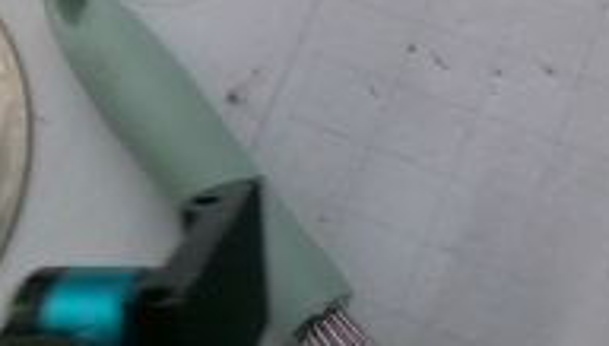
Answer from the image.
Prompt: Along the viewing direction, how far away is the handle at (176,134)?
Response: 18.5 cm

Prompt: Give me the difference in range between the point at (77,46) and the point at (242,198), the first being farther.
Response: 10.4 cm

